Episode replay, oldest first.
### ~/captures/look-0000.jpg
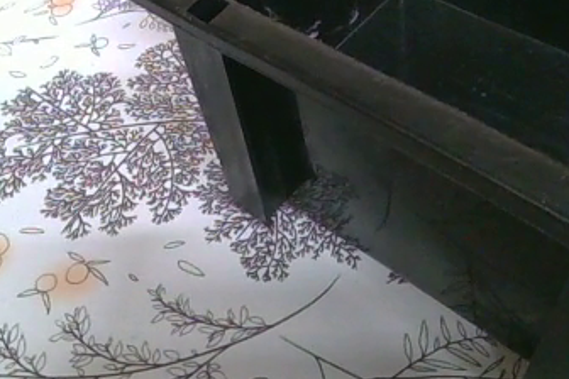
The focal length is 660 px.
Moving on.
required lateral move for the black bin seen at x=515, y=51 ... Right
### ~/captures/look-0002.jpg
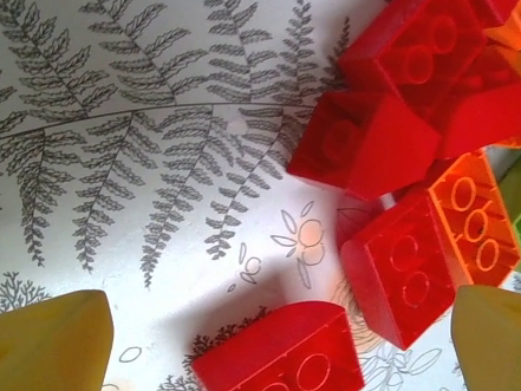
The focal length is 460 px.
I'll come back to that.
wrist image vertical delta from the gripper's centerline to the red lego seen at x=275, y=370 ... 5.0 centimeters down
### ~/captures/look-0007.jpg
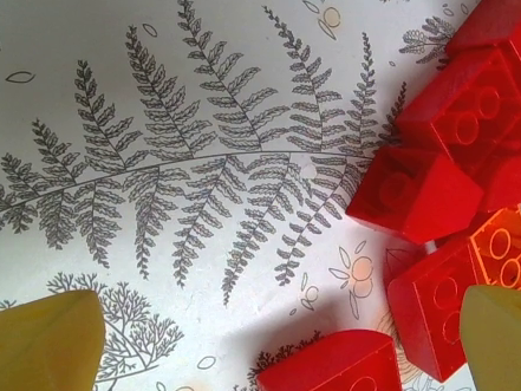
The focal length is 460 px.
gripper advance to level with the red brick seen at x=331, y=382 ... 3.3 centimeters
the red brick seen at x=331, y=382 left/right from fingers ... 1.7 centimeters right
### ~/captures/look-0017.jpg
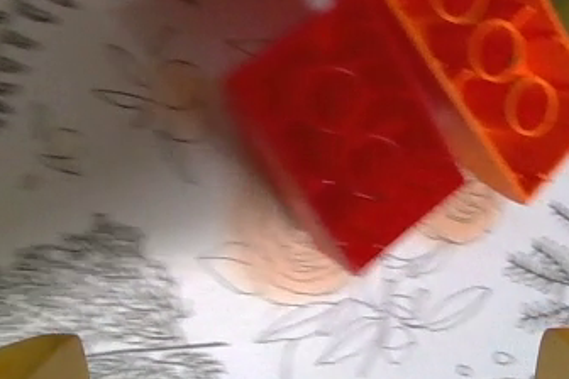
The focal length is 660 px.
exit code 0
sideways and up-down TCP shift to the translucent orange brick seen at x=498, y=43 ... 4.0 centimeters right, 2.5 centimeters up
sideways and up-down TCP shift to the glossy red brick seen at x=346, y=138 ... 0.7 centimeters right, 1.3 centimeters up
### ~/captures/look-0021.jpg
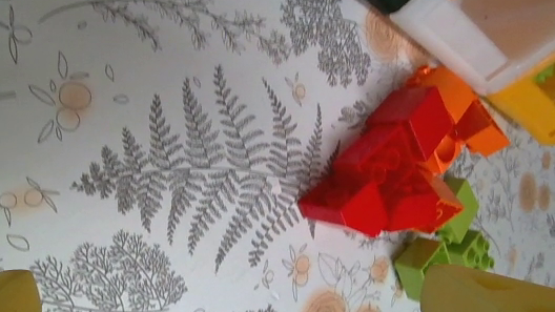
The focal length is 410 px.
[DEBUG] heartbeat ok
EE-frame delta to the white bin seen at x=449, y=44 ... 14.3 centimeters right, 1.1 centimeters up, 19.1 centimeters forward
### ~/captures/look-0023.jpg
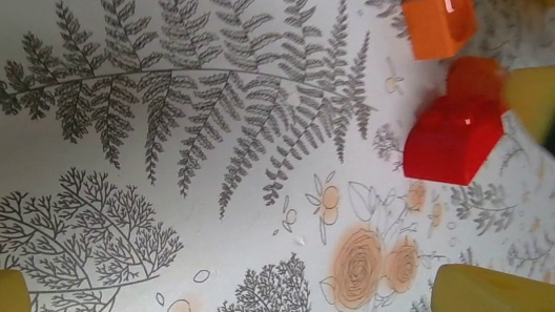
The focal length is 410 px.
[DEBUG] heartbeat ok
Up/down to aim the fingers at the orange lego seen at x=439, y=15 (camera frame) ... Up
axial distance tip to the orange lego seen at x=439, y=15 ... 12.8 centimeters
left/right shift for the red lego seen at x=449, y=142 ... 10.7 centimeters right
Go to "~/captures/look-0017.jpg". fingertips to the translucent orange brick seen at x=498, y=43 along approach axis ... 6.4 centimeters
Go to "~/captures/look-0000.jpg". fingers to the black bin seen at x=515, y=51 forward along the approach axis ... 14.0 centimeters
